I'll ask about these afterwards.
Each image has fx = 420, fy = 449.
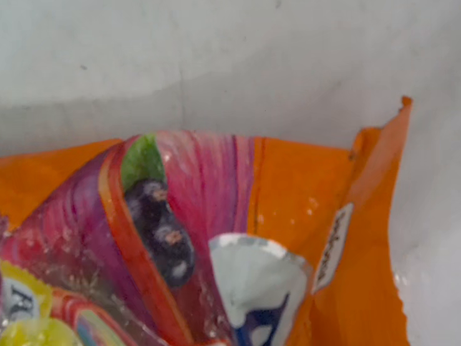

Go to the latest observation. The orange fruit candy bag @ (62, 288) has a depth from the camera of 9.7 centimeters.
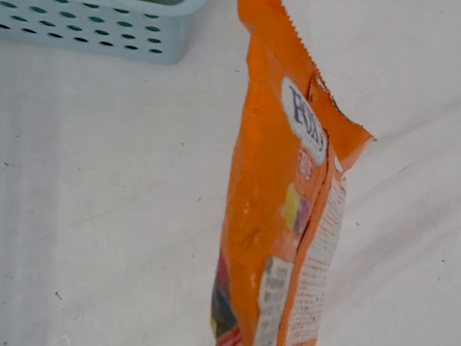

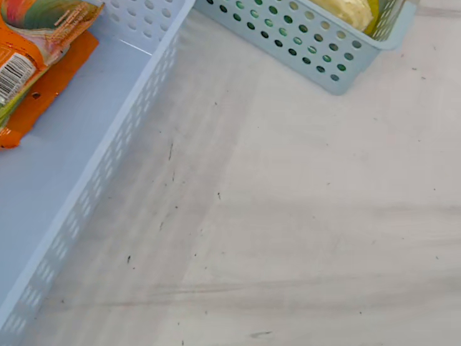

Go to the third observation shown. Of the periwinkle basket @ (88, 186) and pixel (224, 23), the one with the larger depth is pixel (224, 23).
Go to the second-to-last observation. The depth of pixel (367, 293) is 27.9 centimeters.
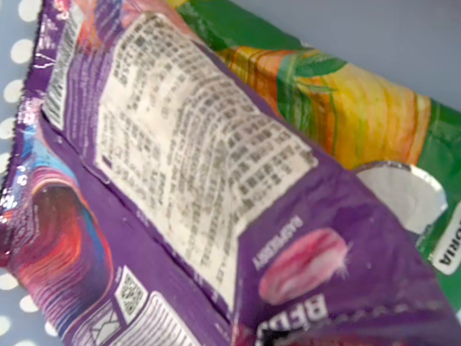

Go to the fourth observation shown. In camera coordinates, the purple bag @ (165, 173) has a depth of 11.0 centimeters.
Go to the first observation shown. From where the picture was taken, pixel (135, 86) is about 10.9 centimeters away.
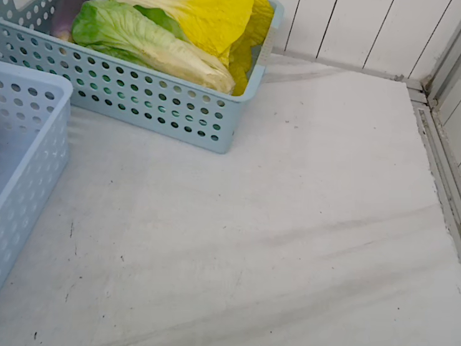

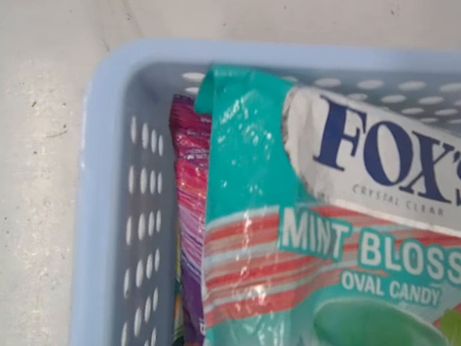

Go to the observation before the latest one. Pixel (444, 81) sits 61.7 centimeters from the camera.
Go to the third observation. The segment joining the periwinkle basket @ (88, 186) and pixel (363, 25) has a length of 25.9 centimeters.
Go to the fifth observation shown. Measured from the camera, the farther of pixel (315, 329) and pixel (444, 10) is pixel (444, 10).
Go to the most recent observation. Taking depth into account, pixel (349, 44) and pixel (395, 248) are 11.3 centimeters apart.
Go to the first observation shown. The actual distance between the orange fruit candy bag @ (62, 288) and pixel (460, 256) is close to 10.2 centimeters.
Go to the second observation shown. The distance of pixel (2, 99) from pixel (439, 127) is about 30.1 centimeters.
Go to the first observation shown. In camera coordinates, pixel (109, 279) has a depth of 9.4 centimeters.
